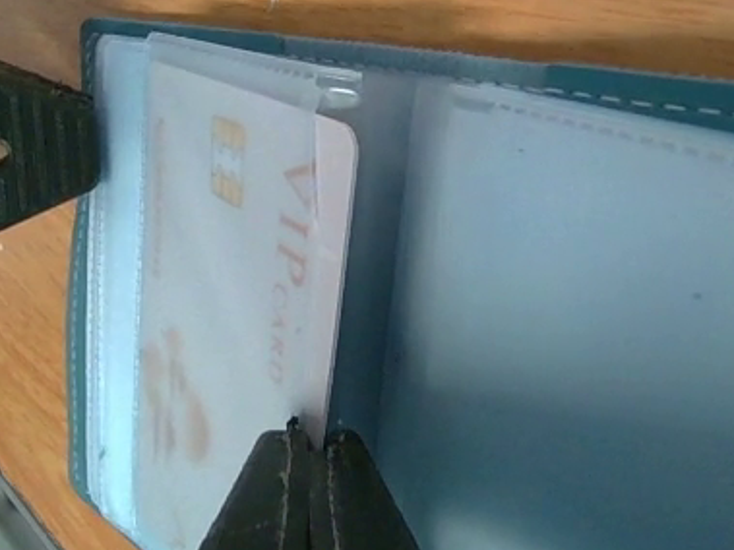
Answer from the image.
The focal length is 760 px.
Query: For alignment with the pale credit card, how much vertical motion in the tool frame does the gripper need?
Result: up: 2.8cm
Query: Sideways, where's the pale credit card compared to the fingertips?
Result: left: 0.8cm
